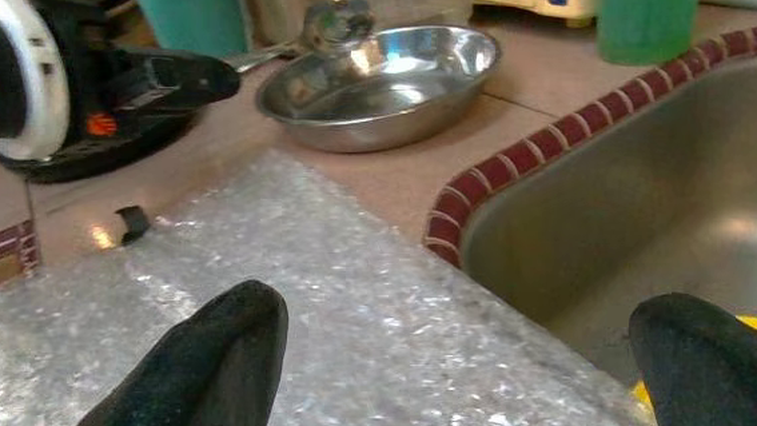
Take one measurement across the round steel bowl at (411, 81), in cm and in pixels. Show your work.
Physical span ≈ 13.9 cm
Edge pixels: (283, 122), (499, 54)
Span in the image = √((499 - 283)² + (122 - 54)²) = 226 px
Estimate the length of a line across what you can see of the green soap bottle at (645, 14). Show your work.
Physical span ≈ 5.7 cm
Edge pixels: (600, 14), (694, 14)
Span in the image = 694 - 600 = 94 px
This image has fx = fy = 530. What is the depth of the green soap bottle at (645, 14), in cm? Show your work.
Depth = focal length · physical span / span in the image = 530 · 5.7 / 94 = 32.1 cm
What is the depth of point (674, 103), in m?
0.344
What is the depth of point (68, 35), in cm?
21.5
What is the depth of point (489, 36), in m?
0.346
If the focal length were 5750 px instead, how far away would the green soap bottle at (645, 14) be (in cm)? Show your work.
Depth = focal length · physical span / span in the image = 5750 · 5.7 / 94 = 348.7 cm
